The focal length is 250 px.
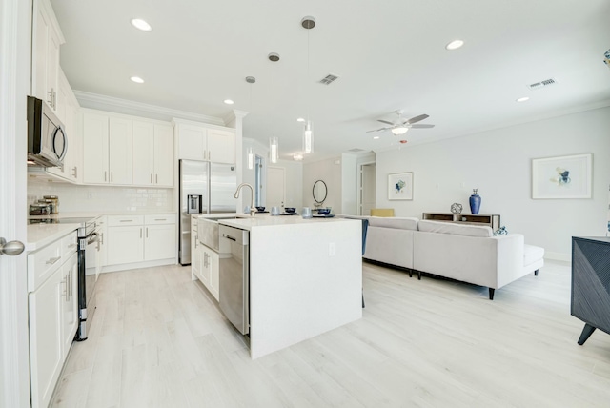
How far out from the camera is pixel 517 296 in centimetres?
288

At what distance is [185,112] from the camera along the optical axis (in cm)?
462

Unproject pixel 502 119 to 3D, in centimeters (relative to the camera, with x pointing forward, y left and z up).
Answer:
(492, -391, 167)

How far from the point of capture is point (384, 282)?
133 inches

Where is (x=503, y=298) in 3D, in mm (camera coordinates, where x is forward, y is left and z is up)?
(2830, -2259, -1078)

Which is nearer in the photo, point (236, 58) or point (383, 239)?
point (236, 58)

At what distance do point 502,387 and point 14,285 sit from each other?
7.96 ft

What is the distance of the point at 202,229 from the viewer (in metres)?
2.94

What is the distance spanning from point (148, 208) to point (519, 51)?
5.68 m

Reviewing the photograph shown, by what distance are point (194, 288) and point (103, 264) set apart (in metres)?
1.66

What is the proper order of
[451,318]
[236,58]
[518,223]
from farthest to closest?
[518,223] > [236,58] > [451,318]

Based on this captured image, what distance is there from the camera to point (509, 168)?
16.8ft

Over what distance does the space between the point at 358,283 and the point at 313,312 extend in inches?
21.6

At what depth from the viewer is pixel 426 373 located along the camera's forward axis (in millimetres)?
1589

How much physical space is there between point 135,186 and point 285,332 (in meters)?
3.65

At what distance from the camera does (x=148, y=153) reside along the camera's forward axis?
13.7 feet

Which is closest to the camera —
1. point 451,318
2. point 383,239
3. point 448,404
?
point 448,404

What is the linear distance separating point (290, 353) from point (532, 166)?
5.71 m

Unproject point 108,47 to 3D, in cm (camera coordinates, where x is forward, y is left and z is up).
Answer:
(268, 212, 169)

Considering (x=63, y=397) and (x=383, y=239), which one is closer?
(x=63, y=397)

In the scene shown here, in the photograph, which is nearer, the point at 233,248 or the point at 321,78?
the point at 233,248

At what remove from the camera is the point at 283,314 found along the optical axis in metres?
1.88

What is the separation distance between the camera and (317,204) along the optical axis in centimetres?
907
